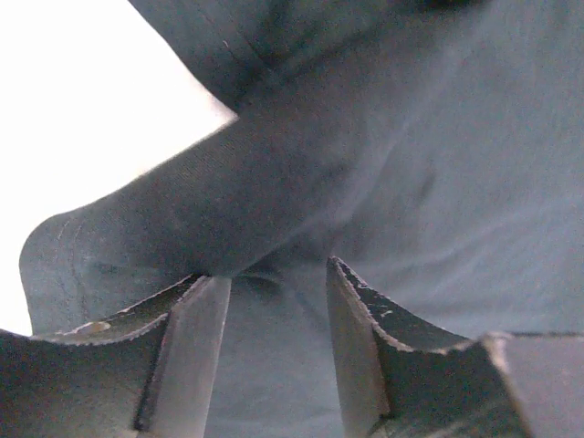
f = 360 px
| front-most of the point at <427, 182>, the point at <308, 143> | the point at <308, 143> |
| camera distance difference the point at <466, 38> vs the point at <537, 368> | 111mm |
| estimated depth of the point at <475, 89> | 160mm |
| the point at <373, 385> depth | 69mm |
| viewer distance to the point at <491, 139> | 176mm |
